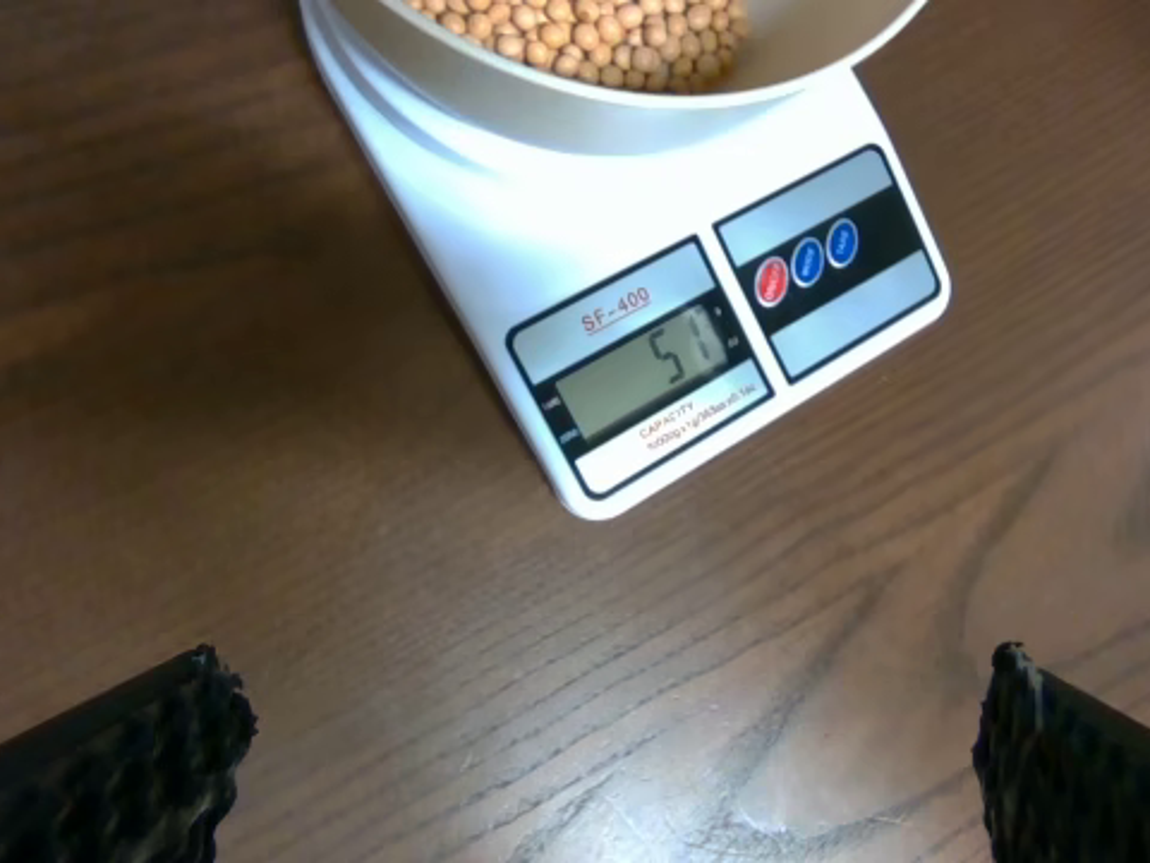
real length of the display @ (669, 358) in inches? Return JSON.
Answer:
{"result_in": 2.0}
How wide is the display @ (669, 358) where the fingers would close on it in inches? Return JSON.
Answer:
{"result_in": 0.8}
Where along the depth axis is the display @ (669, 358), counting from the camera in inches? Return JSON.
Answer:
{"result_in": 9.1}
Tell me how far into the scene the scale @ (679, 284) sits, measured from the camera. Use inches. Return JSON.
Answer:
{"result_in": 9.1}
